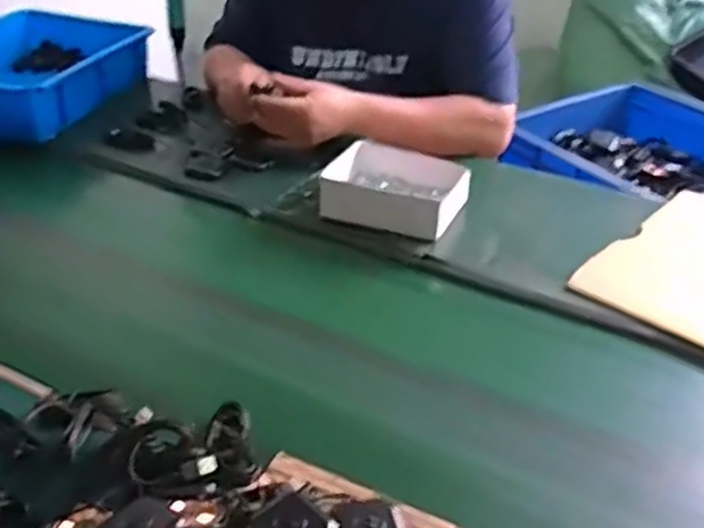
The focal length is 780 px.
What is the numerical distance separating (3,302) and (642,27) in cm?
159.7

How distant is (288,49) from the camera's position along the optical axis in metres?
1.43

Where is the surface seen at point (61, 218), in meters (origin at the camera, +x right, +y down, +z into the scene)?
(-0.489, -0.076, 1.337)

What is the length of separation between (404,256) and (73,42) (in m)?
0.93

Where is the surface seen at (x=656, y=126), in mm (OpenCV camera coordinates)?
(635, -285, 1604)

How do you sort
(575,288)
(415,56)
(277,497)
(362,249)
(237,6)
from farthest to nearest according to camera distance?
(237,6) → (415,56) → (362,249) → (575,288) → (277,497)

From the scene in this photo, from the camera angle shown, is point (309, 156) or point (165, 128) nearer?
point (309, 156)

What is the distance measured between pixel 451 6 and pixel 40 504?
0.96 meters

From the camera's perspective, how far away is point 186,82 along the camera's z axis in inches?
57.22

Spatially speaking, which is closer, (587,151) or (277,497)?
(277,497)

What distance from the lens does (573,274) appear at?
94.5 centimetres

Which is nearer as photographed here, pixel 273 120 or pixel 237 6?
pixel 273 120

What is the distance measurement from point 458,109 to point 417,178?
142mm

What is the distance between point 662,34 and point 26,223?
1.53 m

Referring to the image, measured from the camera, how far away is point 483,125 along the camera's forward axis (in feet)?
3.97

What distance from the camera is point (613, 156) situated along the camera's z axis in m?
1.49

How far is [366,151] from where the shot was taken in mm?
1137

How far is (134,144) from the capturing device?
4.100 ft

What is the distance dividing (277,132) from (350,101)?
12.0cm

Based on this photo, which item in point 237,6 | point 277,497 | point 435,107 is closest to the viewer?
point 277,497

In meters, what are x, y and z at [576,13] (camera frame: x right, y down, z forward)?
(0.590, -0.658, 2.039)

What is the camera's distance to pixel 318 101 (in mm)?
1166

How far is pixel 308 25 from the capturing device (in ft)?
4.59
